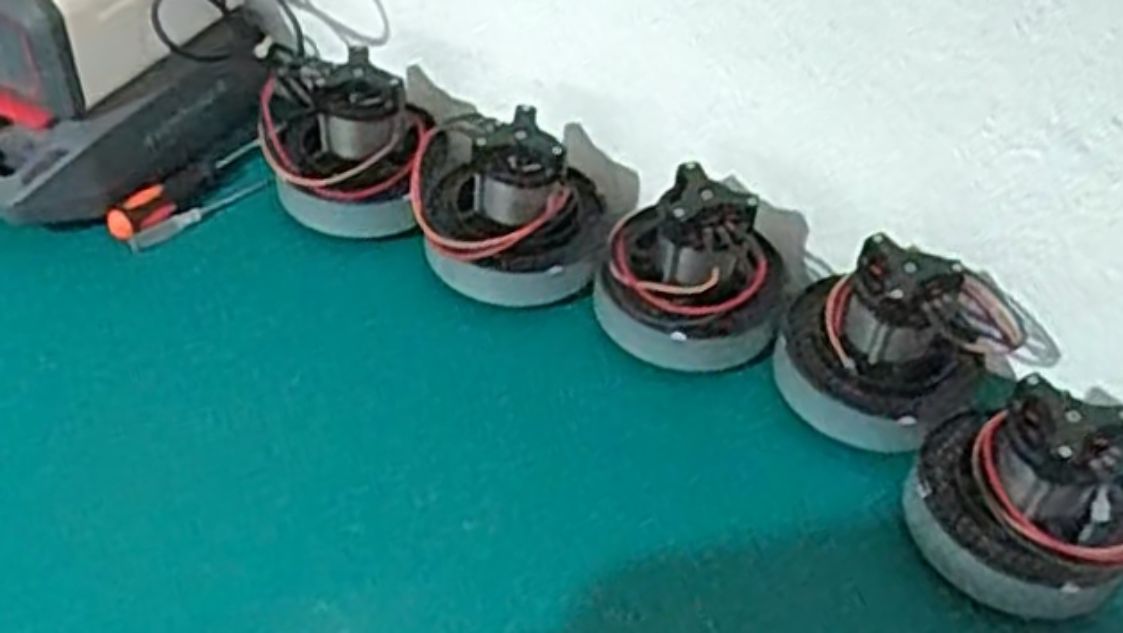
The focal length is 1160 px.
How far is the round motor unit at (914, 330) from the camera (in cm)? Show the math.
Edge pixels: (806, 423), (964, 265)
True size ≈ 13.9 cm
Apparent size = √((964 − 806)² + (423 − 265)²) = 223 px
Depth = focal length × true size / apparent size = 1160 × 13.9 / 223 = 72.3 cm
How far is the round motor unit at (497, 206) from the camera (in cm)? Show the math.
Edge pixels: (518, 106), (518, 308)
True size ≈ 13.8 cm
Apparent size = 308 − 106 = 202 px
Depth = focal length × true size / apparent size = 1160 × 13.8 / 202 = 79.2 cm
